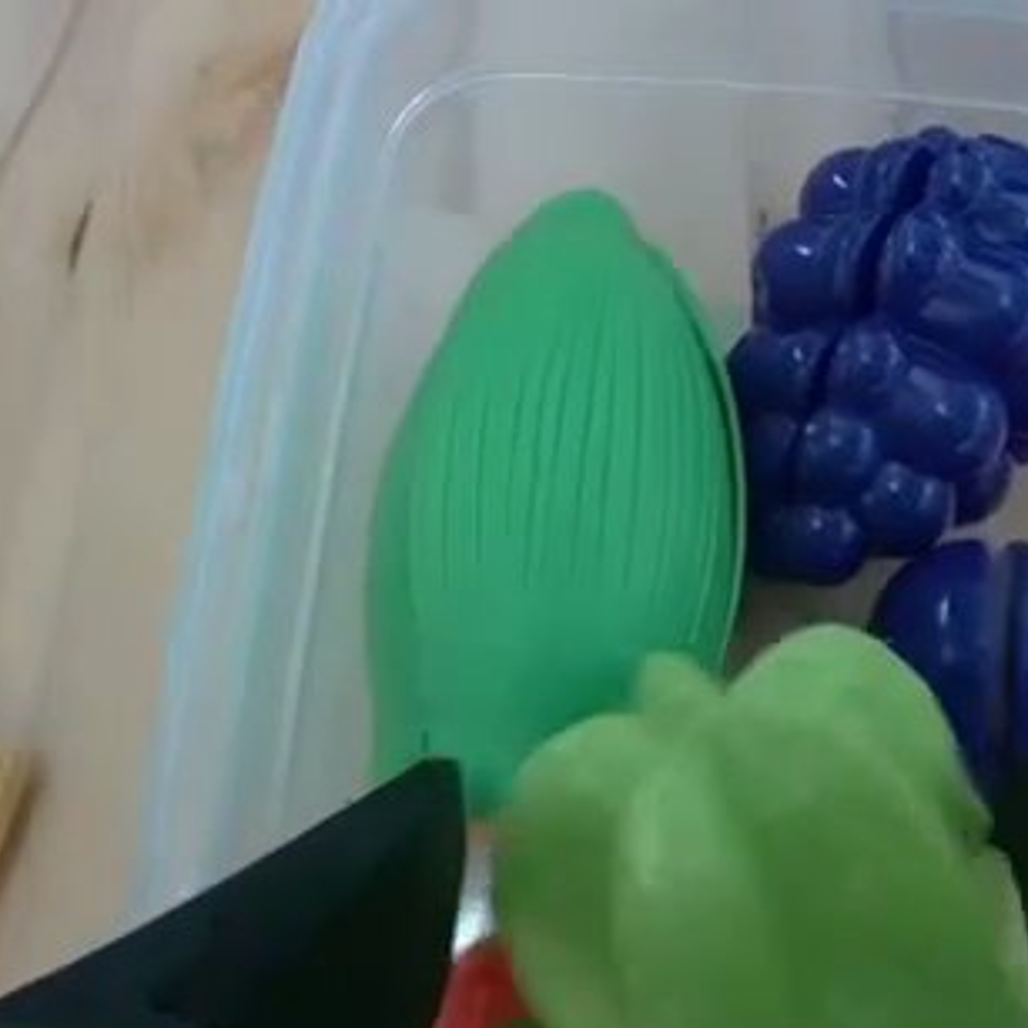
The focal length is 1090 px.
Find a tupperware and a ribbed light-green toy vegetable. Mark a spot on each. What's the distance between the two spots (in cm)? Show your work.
Tupperware: at (473, 105), depth ≈ 19.5 cm
Ribbed light-green toy vegetable: at (765, 932), depth ≈ 9.4 cm
Gap in the image plane ≈ 12.6 cm
Depth gap = 19.5 - 9.4 = 10.1 cm
Distance = sqrt(gap in the image plane^2 + depth gap^2) = sqrt(12.6^2 + 10.1^2) = 16.1 cm
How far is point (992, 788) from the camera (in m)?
0.124
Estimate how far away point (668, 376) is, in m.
0.134
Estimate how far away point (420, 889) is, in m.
0.089
